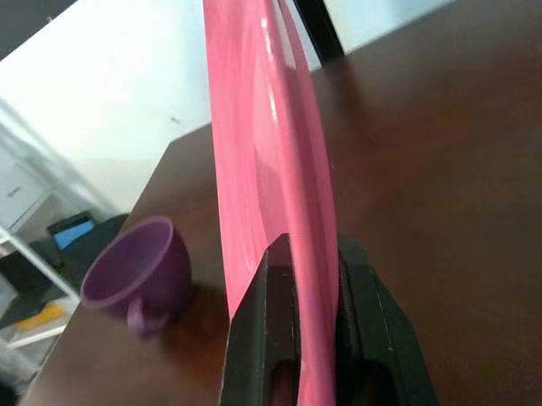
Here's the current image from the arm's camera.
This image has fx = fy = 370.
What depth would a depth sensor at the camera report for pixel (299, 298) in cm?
In camera coordinates, pixel (299, 298) has a depth of 6.8 centimetres.

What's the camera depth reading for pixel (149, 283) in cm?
The depth at pixel (149, 283) is 26.4 centimetres.

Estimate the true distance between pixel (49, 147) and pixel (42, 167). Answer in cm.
Pixel (49, 147) and pixel (42, 167) are 9.1 centimetres apart.

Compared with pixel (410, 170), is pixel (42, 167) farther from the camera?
Yes

